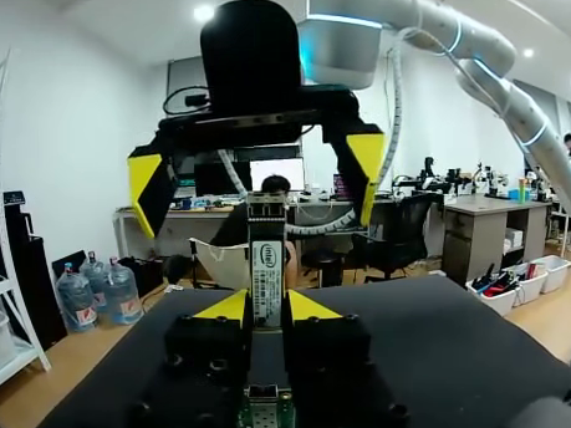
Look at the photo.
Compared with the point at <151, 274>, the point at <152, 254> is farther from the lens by 805mm.
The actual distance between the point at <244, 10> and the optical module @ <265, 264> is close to 159mm.
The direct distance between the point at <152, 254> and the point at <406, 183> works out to 3046mm.
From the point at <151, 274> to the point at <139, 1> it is 2468mm.
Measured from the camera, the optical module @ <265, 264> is 102mm away.
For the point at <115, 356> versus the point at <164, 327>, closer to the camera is the point at <115, 356>.
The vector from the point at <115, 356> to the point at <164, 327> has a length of 119mm.
